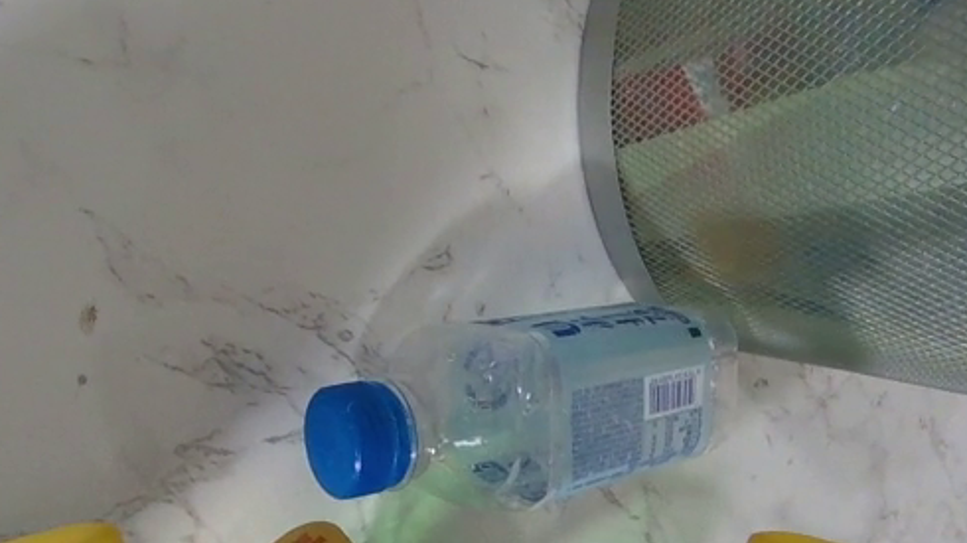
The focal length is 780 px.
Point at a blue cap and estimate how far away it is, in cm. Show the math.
Location: (358, 439)
Edge pixels: (349, 381), (372, 494)
Apparent span = √((372 − 349)² + (494 − 381)²) = 115 px
True span ≈ 3.1 cm
Depth = focal length × true span ÷ apparent span = 780 × 3.1 ÷ 115 = 21.0 cm
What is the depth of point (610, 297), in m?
0.326
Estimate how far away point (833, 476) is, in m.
0.465
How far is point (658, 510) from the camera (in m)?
0.359
